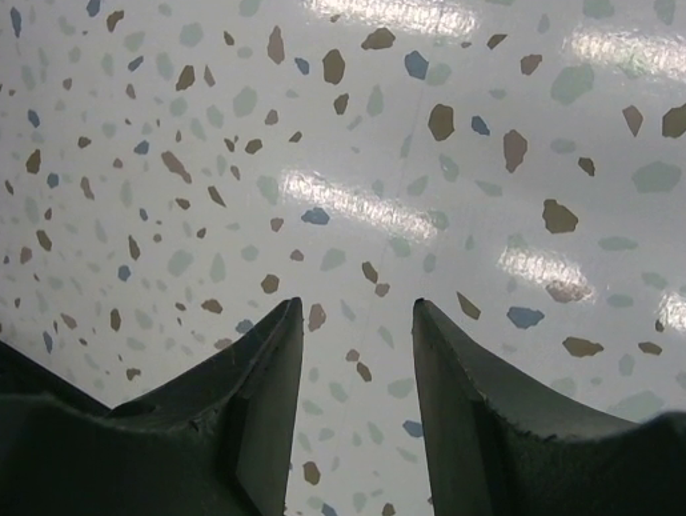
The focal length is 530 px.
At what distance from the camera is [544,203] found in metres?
0.260

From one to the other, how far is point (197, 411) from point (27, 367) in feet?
1.749

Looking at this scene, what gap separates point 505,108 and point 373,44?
8.0 cm

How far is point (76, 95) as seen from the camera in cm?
39.5

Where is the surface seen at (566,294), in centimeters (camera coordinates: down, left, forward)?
(1.8, -11.5, 26.6)

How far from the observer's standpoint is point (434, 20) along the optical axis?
0.861 feet

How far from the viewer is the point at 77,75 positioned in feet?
1.280

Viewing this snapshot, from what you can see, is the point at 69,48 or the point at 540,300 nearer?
the point at 540,300

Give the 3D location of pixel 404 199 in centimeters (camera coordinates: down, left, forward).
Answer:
(-3.3, -3.5, 29.4)

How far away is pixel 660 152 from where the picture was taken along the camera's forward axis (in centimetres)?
23.1

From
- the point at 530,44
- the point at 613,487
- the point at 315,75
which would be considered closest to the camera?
the point at 613,487

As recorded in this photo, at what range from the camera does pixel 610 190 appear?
0.244m

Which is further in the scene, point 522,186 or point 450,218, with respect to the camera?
point 450,218

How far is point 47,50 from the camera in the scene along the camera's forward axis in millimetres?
398

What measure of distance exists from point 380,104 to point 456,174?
5.7 cm

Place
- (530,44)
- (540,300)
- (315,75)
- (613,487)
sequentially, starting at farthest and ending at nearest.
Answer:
1. (315,75)
2. (540,300)
3. (530,44)
4. (613,487)

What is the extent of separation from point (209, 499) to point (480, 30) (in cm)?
25.2

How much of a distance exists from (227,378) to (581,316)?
0.744 feet

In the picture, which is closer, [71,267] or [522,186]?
[522,186]

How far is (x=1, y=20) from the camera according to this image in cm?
41.3

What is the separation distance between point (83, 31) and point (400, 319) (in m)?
0.305

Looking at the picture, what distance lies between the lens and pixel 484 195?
0.897ft

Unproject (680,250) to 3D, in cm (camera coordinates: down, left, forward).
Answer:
(-0.4, -15.7, 23.7)
